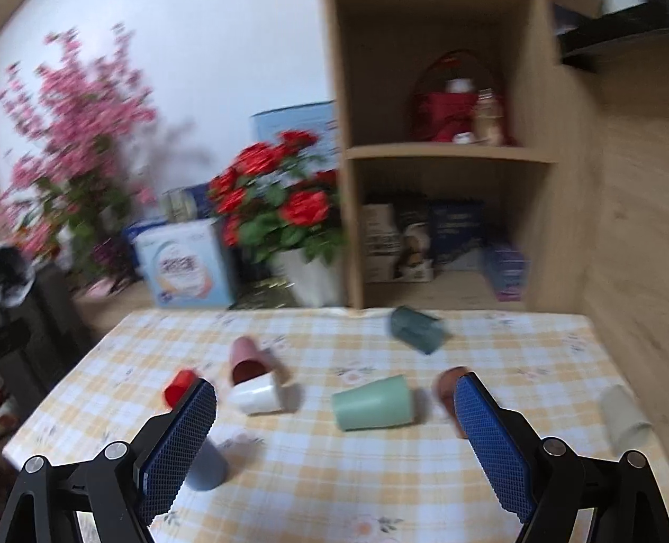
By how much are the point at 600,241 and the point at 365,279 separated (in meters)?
0.63

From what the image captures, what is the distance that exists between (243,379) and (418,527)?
0.36 m

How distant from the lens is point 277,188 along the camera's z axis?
0.57m

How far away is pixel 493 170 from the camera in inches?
33.82

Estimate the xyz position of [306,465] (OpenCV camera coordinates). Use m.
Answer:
(-0.037, 0.259, 0.385)

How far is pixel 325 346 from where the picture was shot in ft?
2.09

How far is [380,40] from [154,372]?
1.02m

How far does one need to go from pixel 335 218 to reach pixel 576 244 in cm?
53.0

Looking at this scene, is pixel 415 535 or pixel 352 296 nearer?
pixel 415 535

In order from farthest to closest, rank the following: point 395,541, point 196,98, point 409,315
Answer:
point 196,98
point 409,315
point 395,541

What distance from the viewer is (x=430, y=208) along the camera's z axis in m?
0.83

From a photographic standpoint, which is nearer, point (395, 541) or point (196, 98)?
point (395, 541)

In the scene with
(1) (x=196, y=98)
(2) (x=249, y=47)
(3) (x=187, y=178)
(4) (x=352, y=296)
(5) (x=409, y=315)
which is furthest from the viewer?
(3) (x=187, y=178)

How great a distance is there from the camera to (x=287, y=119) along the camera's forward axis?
84.8 cm

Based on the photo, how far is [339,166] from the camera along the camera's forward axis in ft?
1.96

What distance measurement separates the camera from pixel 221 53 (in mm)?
854

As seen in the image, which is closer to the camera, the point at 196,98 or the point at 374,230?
the point at 374,230

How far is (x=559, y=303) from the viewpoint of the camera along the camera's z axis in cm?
62.7

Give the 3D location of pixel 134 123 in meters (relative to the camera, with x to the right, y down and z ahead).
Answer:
(-0.761, -0.584, 0.994)

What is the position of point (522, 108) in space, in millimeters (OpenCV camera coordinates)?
(445, -398, 618)

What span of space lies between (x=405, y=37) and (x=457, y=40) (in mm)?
149

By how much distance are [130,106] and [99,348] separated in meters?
0.76

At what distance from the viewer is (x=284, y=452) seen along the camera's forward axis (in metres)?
0.41
